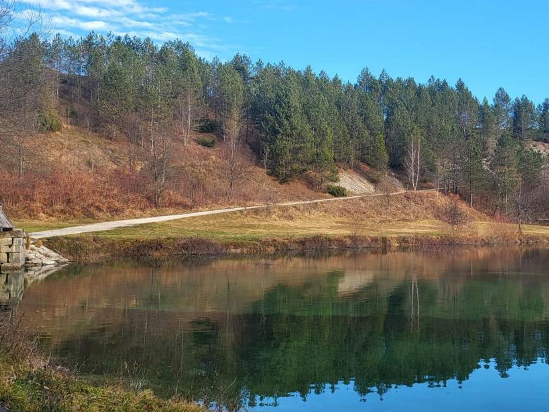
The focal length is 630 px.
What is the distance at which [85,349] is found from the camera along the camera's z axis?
15233mm

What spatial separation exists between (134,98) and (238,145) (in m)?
13.7

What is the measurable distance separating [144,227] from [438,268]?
18.2m

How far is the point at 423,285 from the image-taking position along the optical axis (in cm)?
2803

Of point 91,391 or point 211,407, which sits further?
point 211,407

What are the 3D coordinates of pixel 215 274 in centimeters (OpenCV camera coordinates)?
(-272, 320, 2999)

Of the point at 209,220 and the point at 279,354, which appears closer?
the point at 279,354

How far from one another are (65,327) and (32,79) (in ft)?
56.0

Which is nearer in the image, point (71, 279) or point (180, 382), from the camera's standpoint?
point (180, 382)

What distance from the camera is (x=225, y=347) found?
52.4 ft

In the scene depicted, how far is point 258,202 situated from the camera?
204ft

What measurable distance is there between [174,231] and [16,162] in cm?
1108

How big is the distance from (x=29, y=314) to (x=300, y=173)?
187 ft

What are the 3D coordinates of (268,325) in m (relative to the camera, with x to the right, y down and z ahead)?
(-0.16, 3.52, 19.00)

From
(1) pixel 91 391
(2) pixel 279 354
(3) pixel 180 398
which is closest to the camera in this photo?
(1) pixel 91 391

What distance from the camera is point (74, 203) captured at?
47229mm

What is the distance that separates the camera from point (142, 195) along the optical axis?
55259 millimetres

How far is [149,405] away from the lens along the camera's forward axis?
25.7 feet

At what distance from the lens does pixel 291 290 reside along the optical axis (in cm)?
2604

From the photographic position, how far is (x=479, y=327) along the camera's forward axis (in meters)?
19.3

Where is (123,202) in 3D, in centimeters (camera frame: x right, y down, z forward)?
(-1203, -36, 5145)

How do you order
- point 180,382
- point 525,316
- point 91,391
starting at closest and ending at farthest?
point 91,391
point 180,382
point 525,316

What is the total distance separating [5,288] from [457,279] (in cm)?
1980
